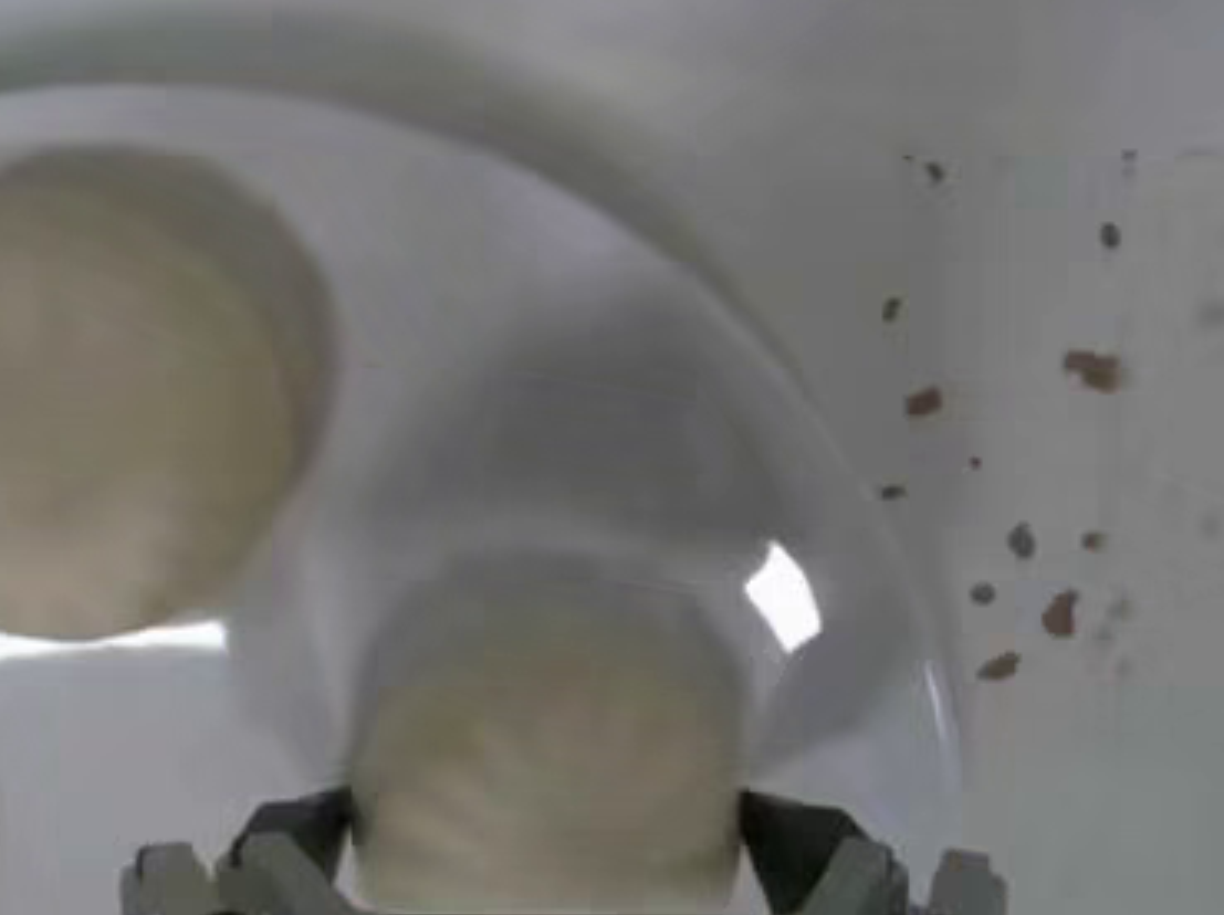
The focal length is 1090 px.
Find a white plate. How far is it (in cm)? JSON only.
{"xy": [568, 416], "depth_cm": 22.0}
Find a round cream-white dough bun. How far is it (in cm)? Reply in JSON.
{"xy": [74, 366], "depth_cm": 19.5}
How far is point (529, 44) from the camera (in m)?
0.226
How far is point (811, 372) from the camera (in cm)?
24.1
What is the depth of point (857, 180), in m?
0.236
